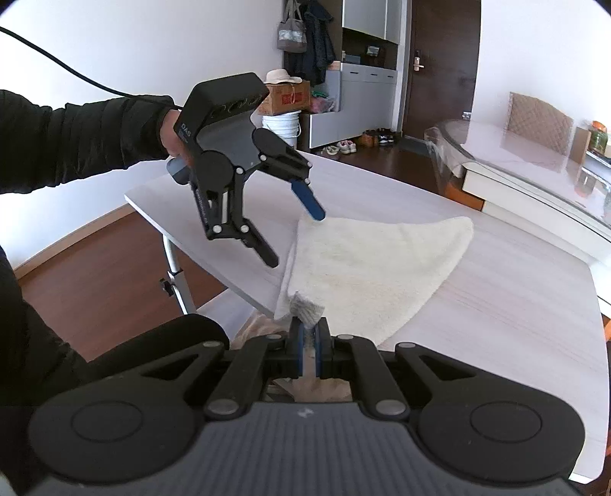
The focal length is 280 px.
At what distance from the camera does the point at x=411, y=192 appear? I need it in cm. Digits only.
46.6
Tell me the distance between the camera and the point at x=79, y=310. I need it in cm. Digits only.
104.5
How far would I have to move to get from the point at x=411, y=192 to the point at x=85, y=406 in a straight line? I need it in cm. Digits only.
50.7
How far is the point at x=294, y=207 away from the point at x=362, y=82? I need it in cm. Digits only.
265.3
